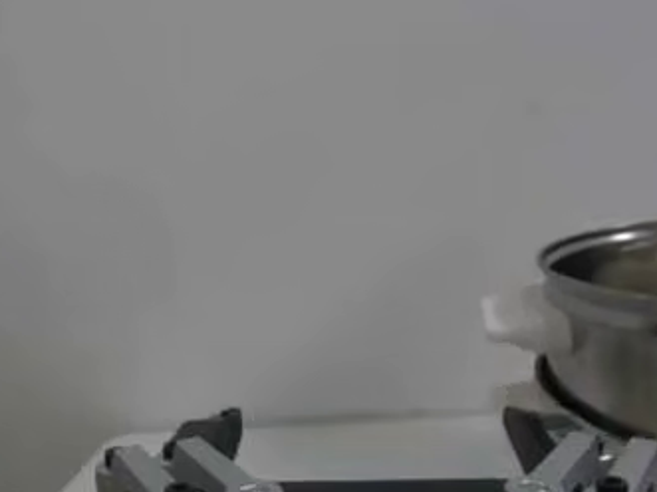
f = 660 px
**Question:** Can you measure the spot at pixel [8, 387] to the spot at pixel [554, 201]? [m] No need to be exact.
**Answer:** 0.65

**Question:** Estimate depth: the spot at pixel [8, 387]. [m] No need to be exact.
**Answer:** 0.76

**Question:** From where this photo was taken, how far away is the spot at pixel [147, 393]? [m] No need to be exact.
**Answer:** 0.75

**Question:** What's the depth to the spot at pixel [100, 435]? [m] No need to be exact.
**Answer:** 0.76

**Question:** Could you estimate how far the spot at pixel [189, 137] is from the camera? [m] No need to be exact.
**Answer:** 0.70

